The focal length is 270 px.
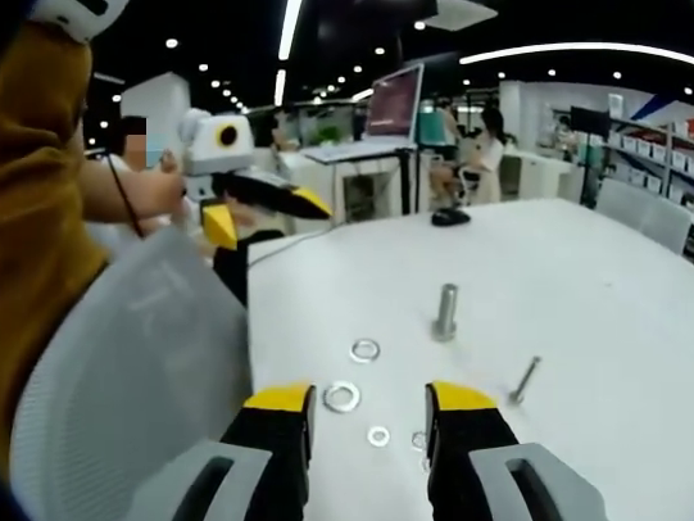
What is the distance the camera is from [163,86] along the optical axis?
286.5 cm

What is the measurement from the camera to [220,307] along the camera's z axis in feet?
1.081

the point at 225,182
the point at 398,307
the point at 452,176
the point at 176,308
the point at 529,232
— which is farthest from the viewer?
the point at 452,176

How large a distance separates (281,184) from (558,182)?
324.4cm

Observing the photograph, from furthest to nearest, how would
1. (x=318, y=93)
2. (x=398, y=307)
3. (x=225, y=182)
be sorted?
1. (x=318, y=93)
2. (x=398, y=307)
3. (x=225, y=182)

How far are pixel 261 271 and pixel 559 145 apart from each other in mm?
4039

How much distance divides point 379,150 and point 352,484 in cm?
67.4

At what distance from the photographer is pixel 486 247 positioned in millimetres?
491

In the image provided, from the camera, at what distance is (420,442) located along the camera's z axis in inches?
7.20

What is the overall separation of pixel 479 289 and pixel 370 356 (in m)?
0.201

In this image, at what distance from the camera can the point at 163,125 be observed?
307.8 centimetres

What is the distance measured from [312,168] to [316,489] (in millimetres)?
2166

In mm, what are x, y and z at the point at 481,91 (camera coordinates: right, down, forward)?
(2384, -3071, 3782)

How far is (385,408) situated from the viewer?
21.9cm

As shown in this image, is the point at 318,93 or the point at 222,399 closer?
the point at 222,399

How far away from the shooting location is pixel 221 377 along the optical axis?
25.1cm

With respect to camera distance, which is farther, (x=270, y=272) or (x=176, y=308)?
(x=270, y=272)

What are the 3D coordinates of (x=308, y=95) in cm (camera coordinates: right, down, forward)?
(-78.7, -323.8, 461.9)

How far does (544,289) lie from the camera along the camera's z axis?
1.133 feet

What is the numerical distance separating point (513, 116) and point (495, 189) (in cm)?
266.4

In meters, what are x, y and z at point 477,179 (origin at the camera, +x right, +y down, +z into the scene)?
(1.032, -0.654, 1.919)

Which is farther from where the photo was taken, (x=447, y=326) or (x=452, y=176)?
(x=452, y=176)

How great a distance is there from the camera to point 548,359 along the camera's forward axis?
229 mm
